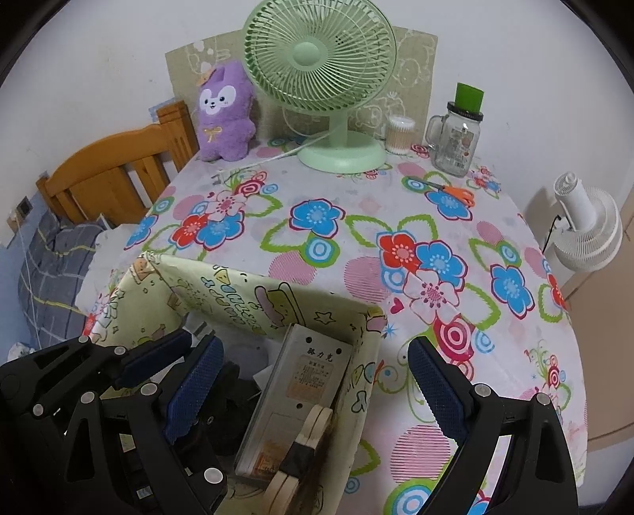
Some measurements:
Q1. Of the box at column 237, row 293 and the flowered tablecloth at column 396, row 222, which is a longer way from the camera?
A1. the flowered tablecloth

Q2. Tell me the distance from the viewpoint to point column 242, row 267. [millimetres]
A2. 281 mm

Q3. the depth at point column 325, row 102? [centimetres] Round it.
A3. 28 cm

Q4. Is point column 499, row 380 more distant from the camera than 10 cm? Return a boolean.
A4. true

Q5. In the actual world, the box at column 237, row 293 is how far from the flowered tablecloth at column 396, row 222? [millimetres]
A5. 241 mm

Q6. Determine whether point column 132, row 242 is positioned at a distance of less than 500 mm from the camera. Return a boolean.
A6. true

